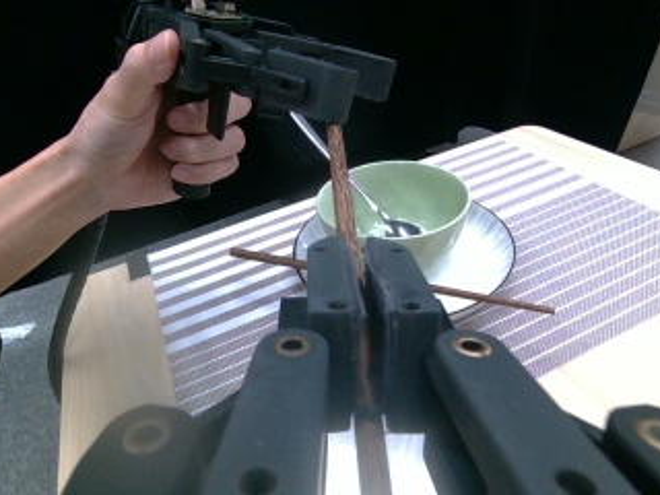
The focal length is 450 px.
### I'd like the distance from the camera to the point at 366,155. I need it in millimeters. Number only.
1577

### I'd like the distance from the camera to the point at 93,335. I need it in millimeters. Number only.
380

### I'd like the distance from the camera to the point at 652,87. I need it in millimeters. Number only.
1509

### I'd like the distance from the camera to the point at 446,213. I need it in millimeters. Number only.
377

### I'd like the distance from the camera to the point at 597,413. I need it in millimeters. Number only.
274

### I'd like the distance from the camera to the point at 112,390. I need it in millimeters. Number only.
329

